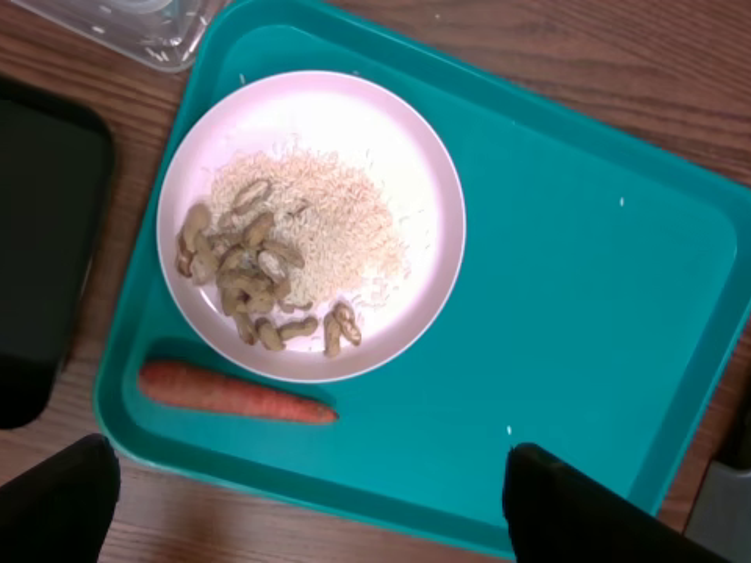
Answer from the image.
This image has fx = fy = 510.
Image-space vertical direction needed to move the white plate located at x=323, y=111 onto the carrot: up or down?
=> Down
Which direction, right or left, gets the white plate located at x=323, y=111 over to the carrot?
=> Left
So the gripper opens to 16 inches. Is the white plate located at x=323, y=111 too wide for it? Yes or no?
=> No
